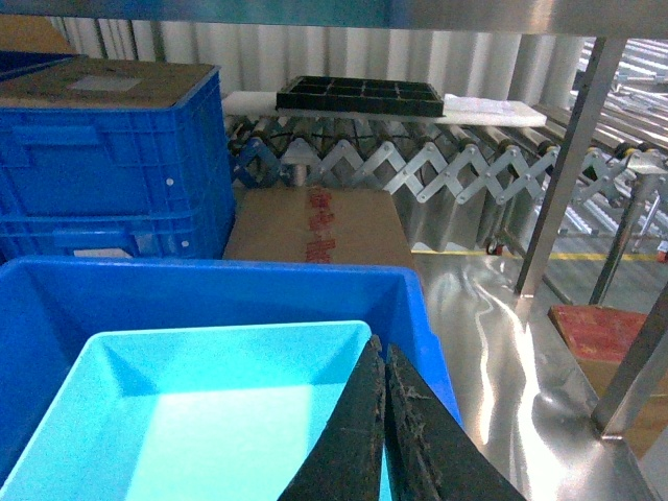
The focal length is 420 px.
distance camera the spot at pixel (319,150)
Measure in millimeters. 1131 millimeters.
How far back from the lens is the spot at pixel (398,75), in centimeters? 165.9 centimeters.
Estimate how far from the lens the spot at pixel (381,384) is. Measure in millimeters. 82 millimeters.
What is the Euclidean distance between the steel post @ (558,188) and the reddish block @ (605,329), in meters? 0.402 meters.
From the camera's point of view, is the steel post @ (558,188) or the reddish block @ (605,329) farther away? The reddish block.
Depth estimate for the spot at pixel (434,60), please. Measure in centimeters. 160.4 centimeters.
